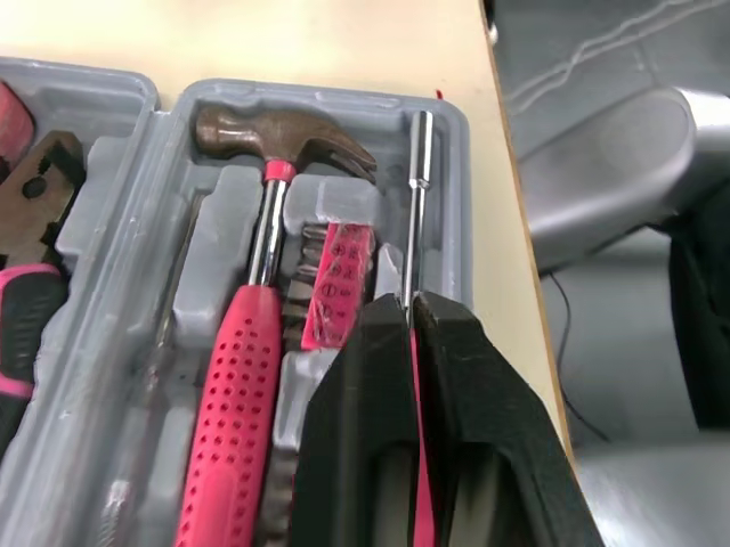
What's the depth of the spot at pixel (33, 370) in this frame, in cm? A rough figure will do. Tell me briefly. Roughly 13 cm from the viewpoint.
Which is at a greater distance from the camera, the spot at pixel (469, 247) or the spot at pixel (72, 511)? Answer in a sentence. I think the spot at pixel (469, 247).
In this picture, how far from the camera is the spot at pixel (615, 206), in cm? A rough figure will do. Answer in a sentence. It's roughly 31 cm from the lens.
